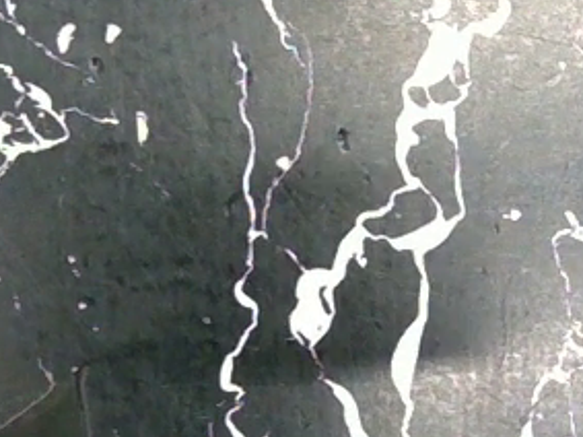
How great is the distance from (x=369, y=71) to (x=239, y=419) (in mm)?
98

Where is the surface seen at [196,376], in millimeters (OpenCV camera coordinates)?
(-25, 43, 239)

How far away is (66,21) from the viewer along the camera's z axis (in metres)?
0.232

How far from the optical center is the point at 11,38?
9.19 inches

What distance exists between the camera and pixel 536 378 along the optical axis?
0.769 ft

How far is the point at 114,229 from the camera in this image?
0.237m

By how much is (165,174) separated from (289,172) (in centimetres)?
3.2

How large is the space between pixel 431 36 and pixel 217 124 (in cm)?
5.9

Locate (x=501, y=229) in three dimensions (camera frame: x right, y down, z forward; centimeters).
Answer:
(5.5, 0.3, 23.1)

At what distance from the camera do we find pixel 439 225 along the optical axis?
23.2cm

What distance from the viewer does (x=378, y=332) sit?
236 mm

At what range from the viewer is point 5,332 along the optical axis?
9.48 inches

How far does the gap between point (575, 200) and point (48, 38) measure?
141mm

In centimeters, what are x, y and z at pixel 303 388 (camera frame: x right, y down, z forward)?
(0.4, 4.6, 23.8)

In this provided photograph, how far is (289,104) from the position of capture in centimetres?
23.1

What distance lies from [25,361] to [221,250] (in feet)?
0.201

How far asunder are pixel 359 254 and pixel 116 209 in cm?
6.4

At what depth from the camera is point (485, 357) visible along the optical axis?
0.770 ft
